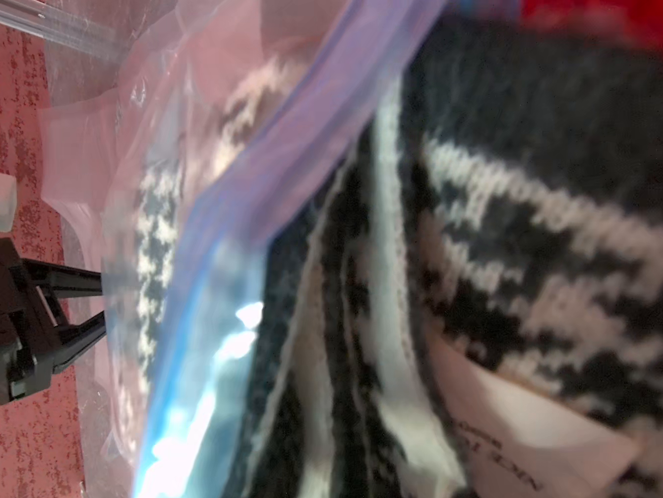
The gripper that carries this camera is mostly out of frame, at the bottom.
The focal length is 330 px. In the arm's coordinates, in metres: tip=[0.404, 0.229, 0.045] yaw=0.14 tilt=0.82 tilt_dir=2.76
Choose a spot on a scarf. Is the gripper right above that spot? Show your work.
Scarf: at (556, 258)
Spot straight below the gripper: (358, 485)
Gap right in the image ≈ 0.045 m
Gap up in the image ≈ 0.060 m
Image right, in the arm's axes = (cos(yaw), sin(yaw)) = (cos(0.14), sin(0.14)) = (0.990, 0.140)
Image up, in the arm's axes = (-sin(yaw), cos(yaw)) = (-0.140, 0.990)
Move = gap right · image right + gap up · image up = 0.045 · (0.990, 0.140) + 0.060 · (-0.140, 0.990) = (0.036, 0.066) m
Goal = tip + move = (0.404, 0.229) + (0.036, 0.066) = (0.440, 0.295) m
Distance to move = √(0.036² + 0.066²) = 0.075 m
Lined up (within 0.02 m)? 0.075 ≥ 0.02, so no
